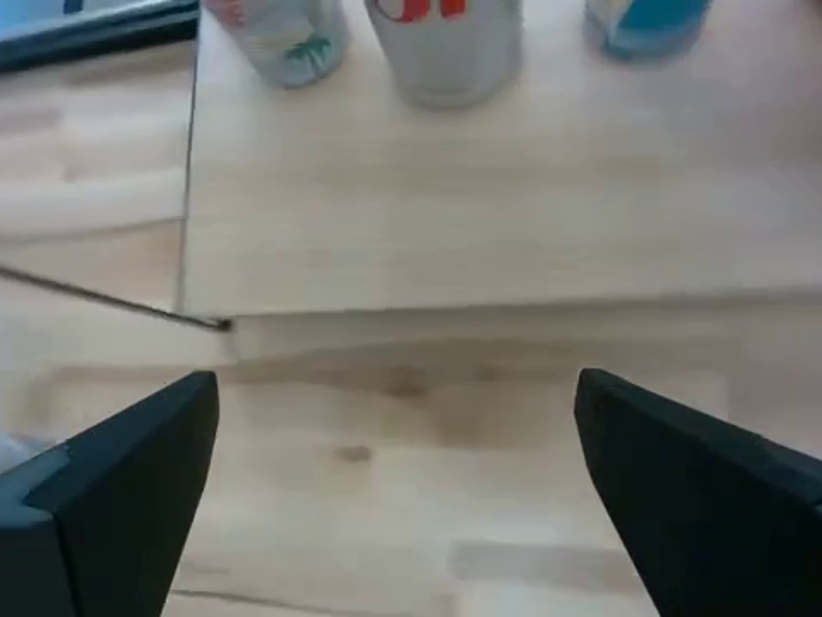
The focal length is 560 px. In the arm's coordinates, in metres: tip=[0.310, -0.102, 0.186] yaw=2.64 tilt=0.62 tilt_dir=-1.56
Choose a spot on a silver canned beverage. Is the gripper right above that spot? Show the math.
Silver canned beverage: at (451, 40)
Spot straight below the gripper: (501, 402)
Error right in the picture ≈ -0.004 m
Error up in the picture ≈ 0.140 m
Picture right, in the arm's axes = (cos(yaw), sin(yaw)) = (cos(2.64), sin(2.64)) = (-0.877, 0.481)
Picture up, in the arm's axes = (-sin(yaw), cos(yaw)) = (-0.481, -0.877)
Move = error right × picture right + error up × picture up = -0.004 × (-0.877, 0.481) + 0.140 × (-0.481, -0.877) = (-0.064, -0.125) m
Goal = tip + move = (0.310, -0.102) + (-0.064, -0.125) = (0.246, -0.227) m
Distance to move = √((-0.064)² + (-0.125)²) = 0.140 m
Lined up (within 0.02 m)? 0.140 ≥ 0.02, so no
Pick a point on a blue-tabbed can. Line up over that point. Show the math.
Blue-tabbed can: at (649, 28)
Spot straight below the gripper: (501, 402)
Error right in the picture ≈ 0.073 m
Error up in the picture ≈ 0.153 m
Picture right, in the arm's axes = (cos(yaw), sin(yaw)) = (cos(2.64), sin(2.64)) = (-0.877, 0.481)
Picture up, in the arm's axes = (-sin(yaw), cos(yaw)) = (-0.481, -0.877)
Move = error right × picture right + error up × picture up = 0.073 × (-0.877, 0.481) + 0.153 × (-0.481, -0.877) = (-0.138, -0.099) m
Goal = tip + move = (0.310, -0.102) + (-0.138, -0.099) = (0.172, -0.201) m
Distance to move = √((-0.138)² + (-0.099)²) = 0.170 m
Lined up to begin with (within 0.02 m)? 0.170 ≥ 0.02, so no
